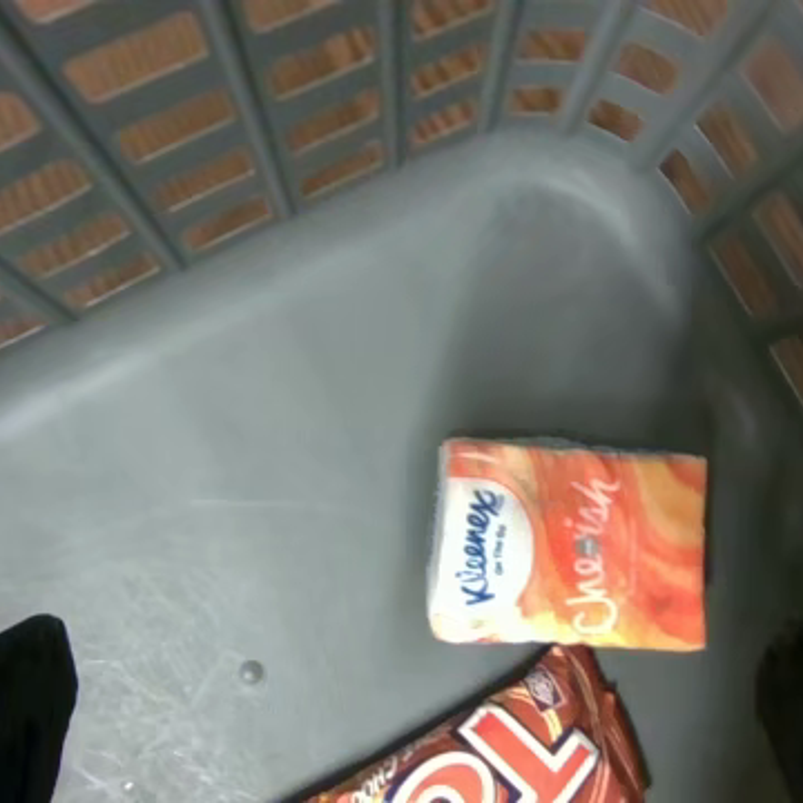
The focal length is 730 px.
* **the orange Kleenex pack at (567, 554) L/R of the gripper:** right
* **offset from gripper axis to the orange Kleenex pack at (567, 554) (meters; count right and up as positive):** (0.04, -0.05)
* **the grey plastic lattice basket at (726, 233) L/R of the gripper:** right
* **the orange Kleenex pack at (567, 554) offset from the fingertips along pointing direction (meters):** 0.08
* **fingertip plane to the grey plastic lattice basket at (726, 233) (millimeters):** 141
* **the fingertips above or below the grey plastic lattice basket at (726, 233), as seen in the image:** below
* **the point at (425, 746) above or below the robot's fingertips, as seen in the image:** below
